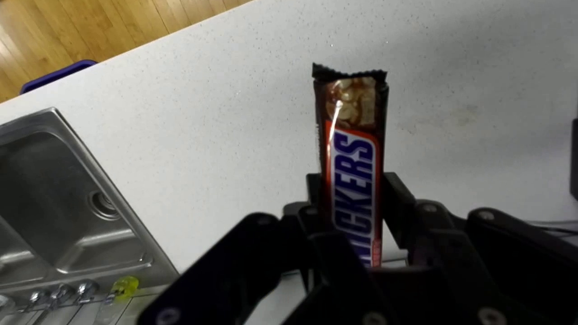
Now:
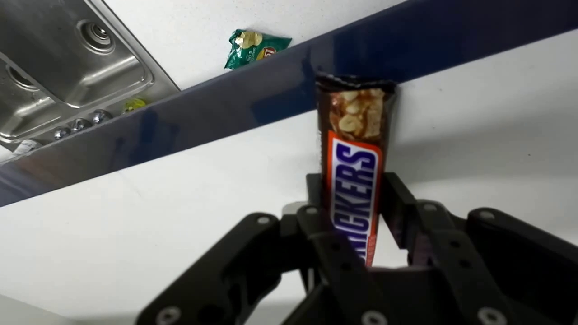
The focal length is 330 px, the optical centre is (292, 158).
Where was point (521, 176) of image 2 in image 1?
out of view
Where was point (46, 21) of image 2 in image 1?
[60, 186]
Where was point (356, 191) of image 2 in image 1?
moved
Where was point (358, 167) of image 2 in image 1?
moved
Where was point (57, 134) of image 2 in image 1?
[34, 295]
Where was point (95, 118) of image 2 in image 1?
[81, 287]
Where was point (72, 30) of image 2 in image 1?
[83, 197]
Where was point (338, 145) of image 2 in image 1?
moved
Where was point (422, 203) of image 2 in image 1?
on the gripper
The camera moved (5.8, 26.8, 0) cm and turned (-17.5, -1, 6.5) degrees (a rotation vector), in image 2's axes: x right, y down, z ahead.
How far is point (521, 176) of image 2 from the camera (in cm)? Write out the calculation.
In image 1: out of view, so can't triangulate
Estimated depth ≈ 18.1 cm
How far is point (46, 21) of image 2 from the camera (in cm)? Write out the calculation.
In image 1: (60, 186)
Lens distortion: small
Without the rotation = (60, 186) rotated by (17.5, 1, -6.5) degrees = (65, 111)
Disparity in y = 111 − 21 = 90 px
Pixels from centre = 111 − 158 = -47 px
Depth = (focal length × move down − pixels from centre × move ahead) / disparity = (330 × 26.8 − (-47) × 0) / 90 = (8844 − 0) / 90 = 8844 / 90 = 98.3 cm
